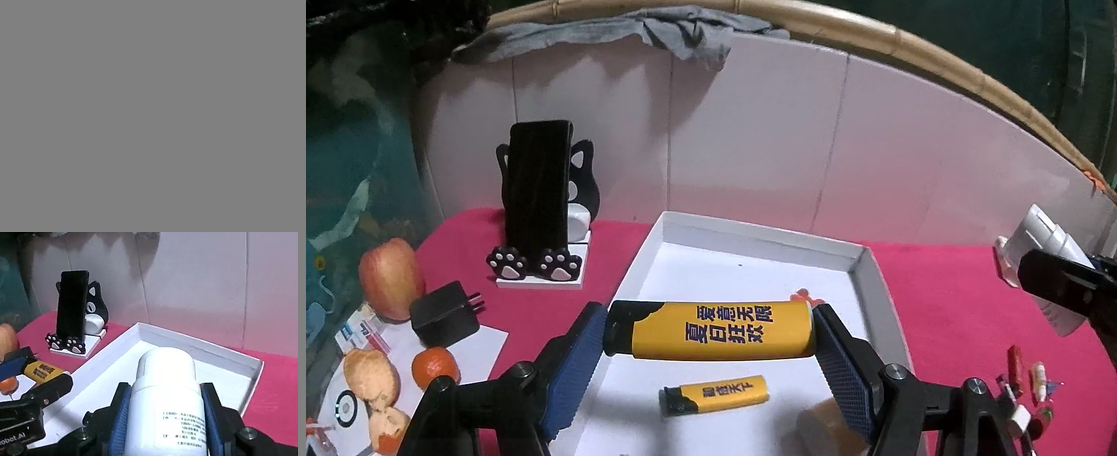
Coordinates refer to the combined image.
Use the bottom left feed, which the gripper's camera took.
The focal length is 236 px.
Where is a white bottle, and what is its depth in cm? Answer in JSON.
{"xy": [165, 408], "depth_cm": 9.1}
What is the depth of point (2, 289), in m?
0.494
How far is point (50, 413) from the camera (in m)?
0.320
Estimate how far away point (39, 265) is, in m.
0.552
